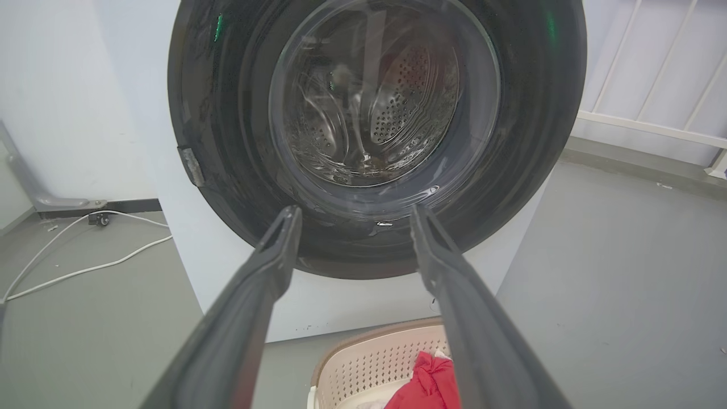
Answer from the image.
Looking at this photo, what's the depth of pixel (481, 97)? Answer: 0.386m.
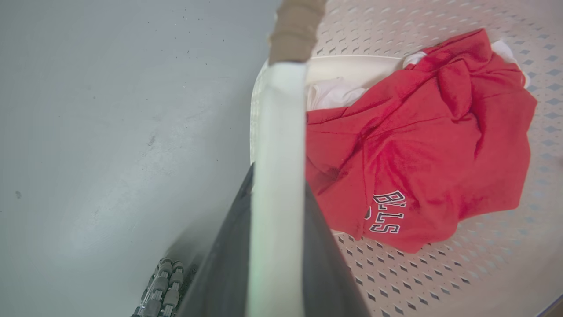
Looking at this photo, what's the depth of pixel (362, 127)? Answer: 0.214m.
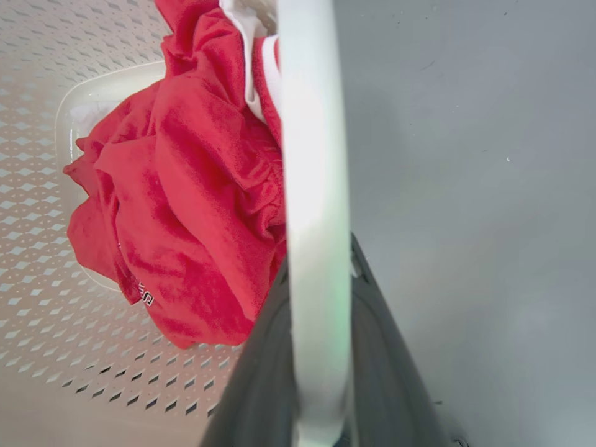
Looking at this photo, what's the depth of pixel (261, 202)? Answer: 0.153m.
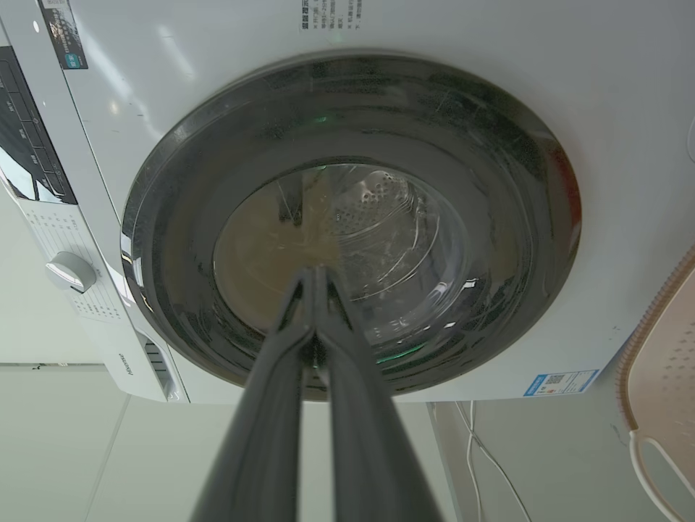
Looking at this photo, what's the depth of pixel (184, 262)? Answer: 0.375m.
